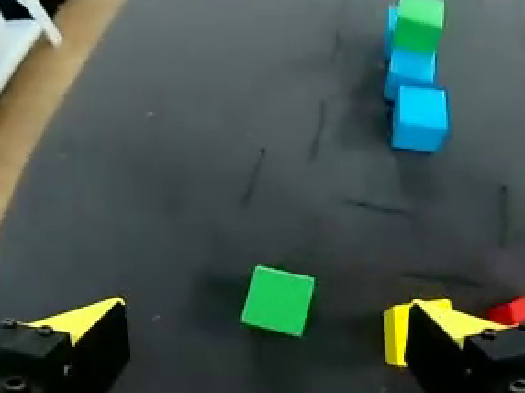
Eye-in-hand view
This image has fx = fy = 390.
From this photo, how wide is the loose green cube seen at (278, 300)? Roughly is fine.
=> Somewhere near 3 centimeters.
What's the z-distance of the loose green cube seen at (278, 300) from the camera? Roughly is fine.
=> Around 18 centimeters.
